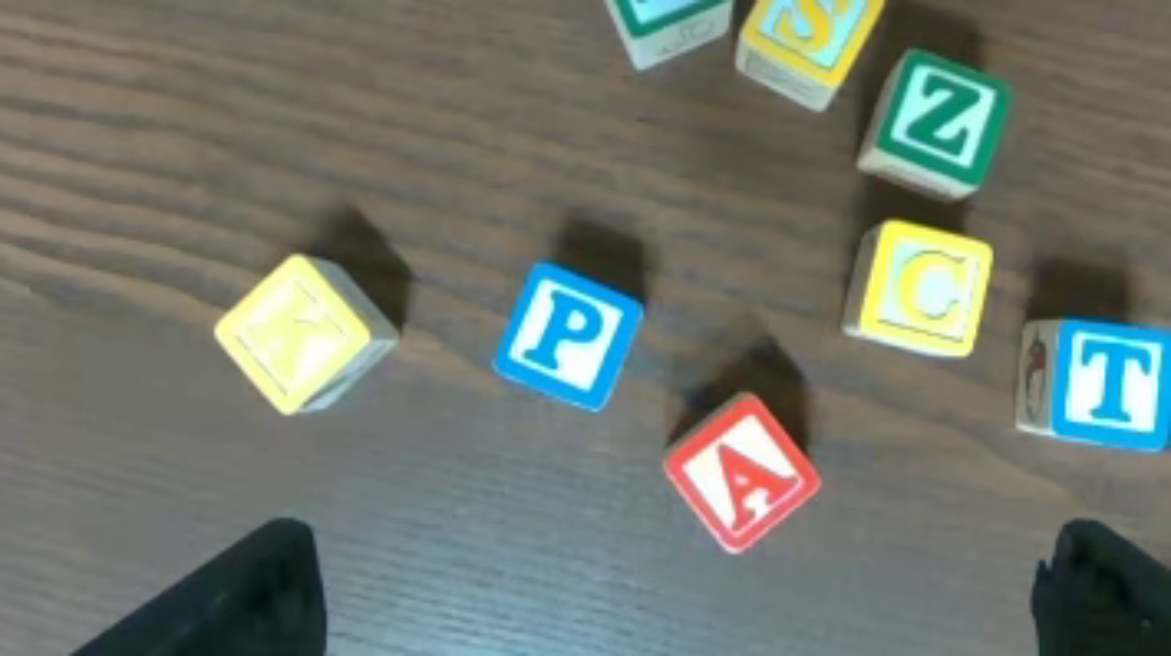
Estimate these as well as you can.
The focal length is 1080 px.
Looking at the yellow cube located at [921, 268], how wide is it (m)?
0.033
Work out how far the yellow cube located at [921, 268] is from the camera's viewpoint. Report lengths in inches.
10.9
